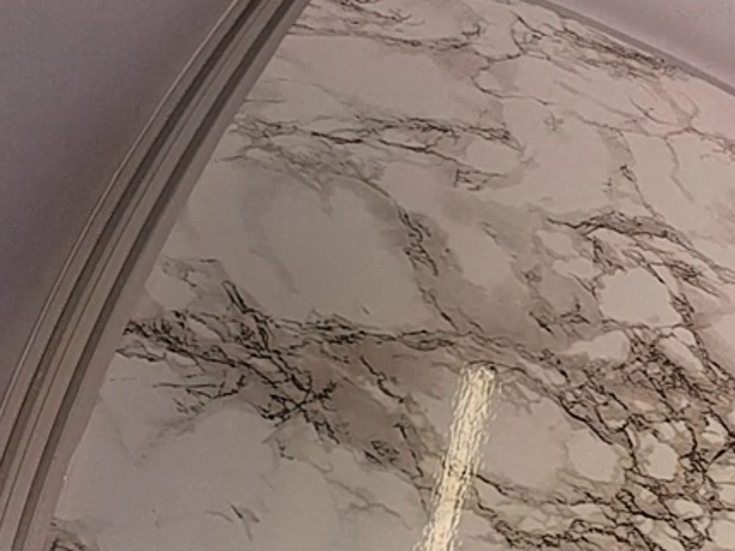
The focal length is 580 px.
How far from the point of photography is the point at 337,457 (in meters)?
0.26

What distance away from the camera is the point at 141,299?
0.944 feet

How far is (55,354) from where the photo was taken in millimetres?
270

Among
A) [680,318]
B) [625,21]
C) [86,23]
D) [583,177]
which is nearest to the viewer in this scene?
[86,23]

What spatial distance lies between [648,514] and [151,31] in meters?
0.41

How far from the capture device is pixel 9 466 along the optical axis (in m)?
0.24

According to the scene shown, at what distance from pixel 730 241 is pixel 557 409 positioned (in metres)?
0.20

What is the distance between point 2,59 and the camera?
0.22m

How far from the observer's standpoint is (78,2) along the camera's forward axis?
0.25 metres

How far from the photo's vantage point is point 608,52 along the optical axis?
1.372ft

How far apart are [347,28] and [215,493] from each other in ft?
1.03

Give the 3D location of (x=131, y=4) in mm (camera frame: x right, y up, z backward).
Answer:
(-141, 160, -300)

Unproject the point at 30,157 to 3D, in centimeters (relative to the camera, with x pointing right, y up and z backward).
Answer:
(-17.3, 6.2, -26.0)

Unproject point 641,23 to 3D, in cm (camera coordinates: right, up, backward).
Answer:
(23.4, 22.6, -43.7)

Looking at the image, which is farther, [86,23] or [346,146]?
[346,146]

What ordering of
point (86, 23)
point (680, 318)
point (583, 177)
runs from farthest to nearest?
point (583, 177) → point (680, 318) → point (86, 23)

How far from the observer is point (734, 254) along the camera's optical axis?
13.70 inches

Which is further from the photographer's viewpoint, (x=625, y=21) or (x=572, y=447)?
(x=625, y=21)

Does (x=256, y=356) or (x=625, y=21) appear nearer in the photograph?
(x=256, y=356)

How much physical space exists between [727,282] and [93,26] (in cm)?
41.8

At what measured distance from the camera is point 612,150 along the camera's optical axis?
0.37 m

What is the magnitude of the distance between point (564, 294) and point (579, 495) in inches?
4.45

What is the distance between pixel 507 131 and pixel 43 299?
30.1 cm
